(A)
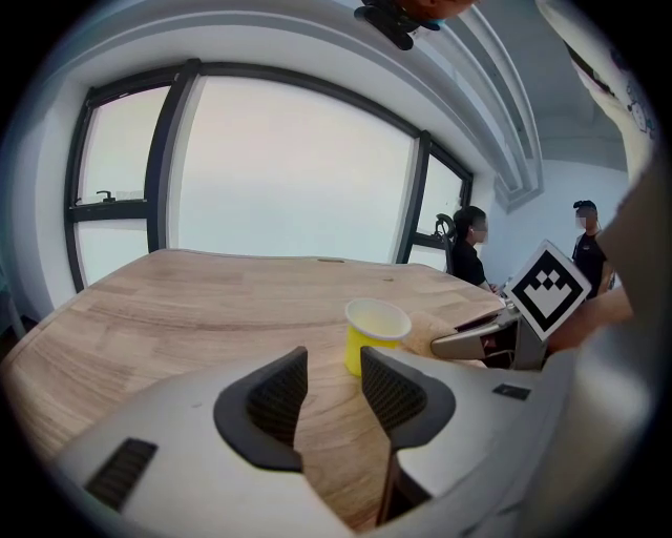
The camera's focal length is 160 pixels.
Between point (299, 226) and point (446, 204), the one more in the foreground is point (299, 226).
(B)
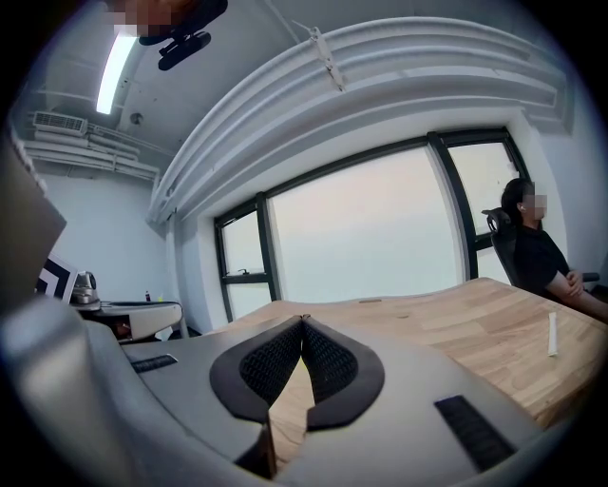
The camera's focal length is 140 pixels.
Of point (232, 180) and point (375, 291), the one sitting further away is point (232, 180).
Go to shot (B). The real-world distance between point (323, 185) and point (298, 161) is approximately 30.4 centimetres.
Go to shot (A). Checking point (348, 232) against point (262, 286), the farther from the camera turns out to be point (348, 232).
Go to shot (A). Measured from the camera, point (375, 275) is 56.4 centimetres away.
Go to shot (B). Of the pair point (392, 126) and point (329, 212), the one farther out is point (329, 212).
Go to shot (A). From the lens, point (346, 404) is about 12.8 centimetres away.
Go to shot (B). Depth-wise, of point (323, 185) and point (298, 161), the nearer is point (298, 161).
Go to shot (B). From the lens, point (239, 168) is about 120.5 centimetres away.
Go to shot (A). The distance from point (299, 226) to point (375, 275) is 56.5 centimetres.
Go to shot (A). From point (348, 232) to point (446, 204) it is 110.3 centimetres.
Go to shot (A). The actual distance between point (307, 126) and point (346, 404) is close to 112.5 centimetres.
